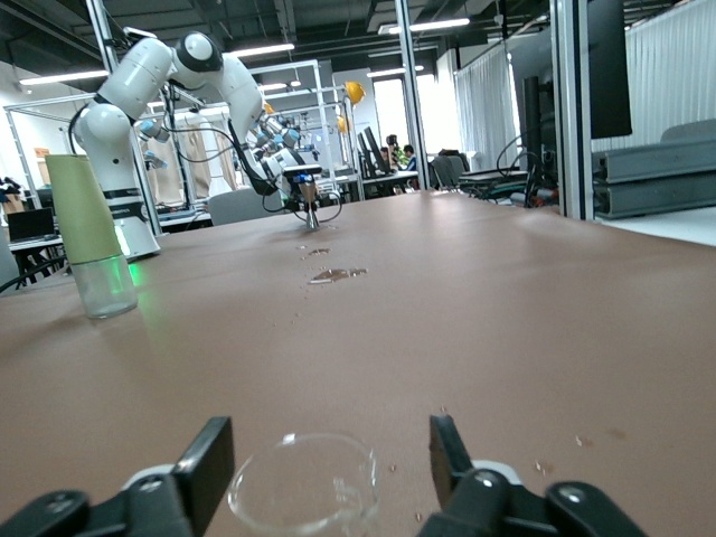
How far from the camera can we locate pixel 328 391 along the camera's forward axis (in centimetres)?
31.9

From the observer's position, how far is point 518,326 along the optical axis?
376 mm

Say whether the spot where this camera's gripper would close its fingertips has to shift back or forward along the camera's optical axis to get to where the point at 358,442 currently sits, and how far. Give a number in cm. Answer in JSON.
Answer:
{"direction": "forward", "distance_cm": 8.8}

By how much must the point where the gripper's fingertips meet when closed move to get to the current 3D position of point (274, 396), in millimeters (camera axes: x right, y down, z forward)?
(-54, 35, 160)

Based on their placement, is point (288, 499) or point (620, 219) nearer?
point (288, 499)

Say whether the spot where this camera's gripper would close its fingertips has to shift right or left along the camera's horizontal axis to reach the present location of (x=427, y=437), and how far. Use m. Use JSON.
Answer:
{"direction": "right", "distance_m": 0.049}

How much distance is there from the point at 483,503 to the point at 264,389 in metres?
0.261

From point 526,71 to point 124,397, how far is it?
1335mm

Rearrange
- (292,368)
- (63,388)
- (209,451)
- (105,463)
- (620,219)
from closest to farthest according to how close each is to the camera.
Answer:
(209,451) < (105,463) < (292,368) < (63,388) < (620,219)

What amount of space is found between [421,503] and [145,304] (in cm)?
59.8

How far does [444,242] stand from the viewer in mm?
771

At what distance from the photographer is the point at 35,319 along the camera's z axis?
683 mm

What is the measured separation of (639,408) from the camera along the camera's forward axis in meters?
0.243

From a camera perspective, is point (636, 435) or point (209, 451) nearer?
point (209, 451)

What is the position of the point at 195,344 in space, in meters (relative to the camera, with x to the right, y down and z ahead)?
(-0.177, 0.079, 0.460)

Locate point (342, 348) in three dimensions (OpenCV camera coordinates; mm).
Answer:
(-16, 71, 390)

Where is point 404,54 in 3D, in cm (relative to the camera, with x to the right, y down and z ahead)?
(17.9, -88.7, 177.0)

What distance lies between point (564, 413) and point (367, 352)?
0.551ft

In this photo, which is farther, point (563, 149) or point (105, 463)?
point (563, 149)

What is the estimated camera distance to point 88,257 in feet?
1.976

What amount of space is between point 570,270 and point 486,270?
9.9 cm

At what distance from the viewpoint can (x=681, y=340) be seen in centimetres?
30.8

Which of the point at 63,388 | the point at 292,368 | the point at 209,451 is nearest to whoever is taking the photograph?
the point at 209,451

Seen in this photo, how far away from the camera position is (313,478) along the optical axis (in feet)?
0.738

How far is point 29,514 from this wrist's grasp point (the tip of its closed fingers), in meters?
0.092

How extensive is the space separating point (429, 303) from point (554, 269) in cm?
16.6

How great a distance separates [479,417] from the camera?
258 mm
